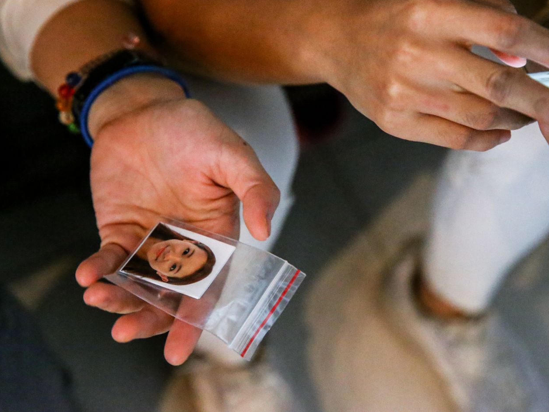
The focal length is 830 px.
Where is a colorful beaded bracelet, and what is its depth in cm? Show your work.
Pixel: (100, 81)
Opposite edges: (58, 110), (149, 54)
Apparent span = √((149 - 58)² + (110 - 54)²) = 107 px
Actual span ≈ 6.1 cm
Distance from the camera = focal length · actual span / apparent span = 830 · 6.1 / 107 = 47.3 cm
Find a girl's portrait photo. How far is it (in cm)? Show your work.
Pixel: (178, 259)
Opposite edges: (128, 259), (227, 260)
Apparent span = √((227 - 128)² + (260 - 259)²) = 99 px
Actual span ≈ 4.9 cm
Distance from the camera = focal length · actual span / apparent span = 830 · 4.9 / 99 = 41.1 cm
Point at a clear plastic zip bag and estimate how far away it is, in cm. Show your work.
Pixel: (211, 282)
Opposite edges: (129, 257), (284, 307)
Apparent span = √((284 - 129)² + (307 - 257)²) = 163 px
Actual span ≈ 8.0 cm
Distance from the camera = focal length · actual span / apparent span = 830 · 8.0 / 163 = 40.7 cm
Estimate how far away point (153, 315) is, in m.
0.398
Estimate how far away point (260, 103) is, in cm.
51.2
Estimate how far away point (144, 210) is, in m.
0.433
